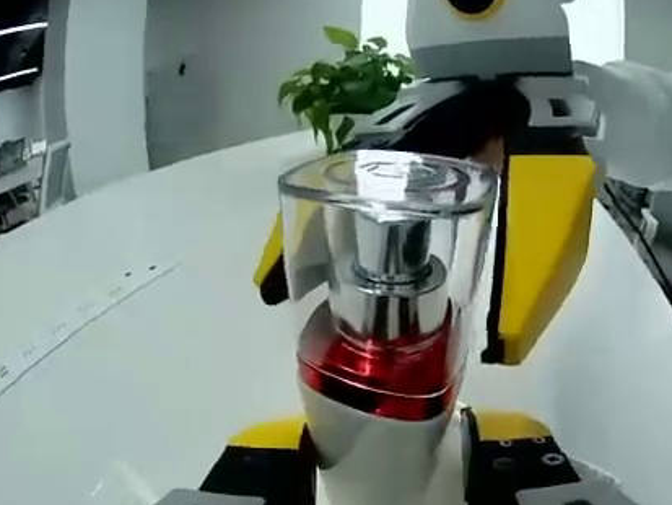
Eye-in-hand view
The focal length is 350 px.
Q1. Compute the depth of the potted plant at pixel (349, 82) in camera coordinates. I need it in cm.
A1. roughly 72.4 centimetres

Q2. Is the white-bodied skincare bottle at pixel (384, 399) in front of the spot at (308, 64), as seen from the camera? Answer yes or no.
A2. yes

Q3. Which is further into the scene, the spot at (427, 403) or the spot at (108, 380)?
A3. the spot at (108, 380)

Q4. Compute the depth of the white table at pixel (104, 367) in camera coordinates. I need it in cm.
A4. roughly 22.9 centimetres

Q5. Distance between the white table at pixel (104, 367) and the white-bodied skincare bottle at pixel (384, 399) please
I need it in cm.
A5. roughly 27.0 centimetres

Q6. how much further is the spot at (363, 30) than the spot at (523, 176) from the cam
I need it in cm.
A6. roughly 201.2 centimetres

